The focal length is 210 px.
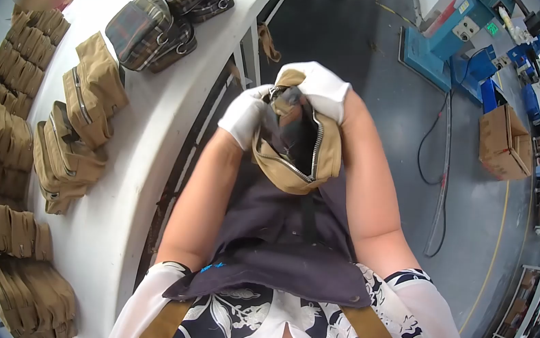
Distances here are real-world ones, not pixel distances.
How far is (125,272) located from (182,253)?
0.651 ft

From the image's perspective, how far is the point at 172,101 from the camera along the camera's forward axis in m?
0.35

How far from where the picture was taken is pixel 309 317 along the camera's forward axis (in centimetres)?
18.3

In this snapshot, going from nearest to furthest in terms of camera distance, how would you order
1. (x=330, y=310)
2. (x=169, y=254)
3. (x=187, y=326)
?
(x=187, y=326) → (x=330, y=310) → (x=169, y=254)

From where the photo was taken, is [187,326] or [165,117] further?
[165,117]

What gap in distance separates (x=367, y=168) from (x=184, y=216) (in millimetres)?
275

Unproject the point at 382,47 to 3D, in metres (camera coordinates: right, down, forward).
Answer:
(0.981, -1.046, 1.404)

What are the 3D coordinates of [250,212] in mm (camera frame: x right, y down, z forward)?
(-47, 107, 502)

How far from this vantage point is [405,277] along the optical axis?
194 millimetres

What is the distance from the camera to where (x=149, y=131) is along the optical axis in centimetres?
34.7

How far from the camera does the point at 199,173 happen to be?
309 mm

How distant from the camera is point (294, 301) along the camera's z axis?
21.5 centimetres

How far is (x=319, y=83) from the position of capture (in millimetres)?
247

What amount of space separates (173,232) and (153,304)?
0.439 feet

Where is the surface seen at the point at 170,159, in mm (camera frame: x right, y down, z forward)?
(-204, -18, 394)

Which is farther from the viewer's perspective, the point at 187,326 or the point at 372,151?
the point at 372,151

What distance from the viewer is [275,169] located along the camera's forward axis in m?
0.29

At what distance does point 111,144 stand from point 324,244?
522 millimetres

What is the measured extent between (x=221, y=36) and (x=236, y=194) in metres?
0.41

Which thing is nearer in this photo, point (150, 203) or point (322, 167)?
point (322, 167)

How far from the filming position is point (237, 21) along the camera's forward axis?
38.9 centimetres

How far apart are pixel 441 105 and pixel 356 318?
2.01 m

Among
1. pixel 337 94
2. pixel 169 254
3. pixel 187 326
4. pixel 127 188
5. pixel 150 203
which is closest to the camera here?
pixel 187 326
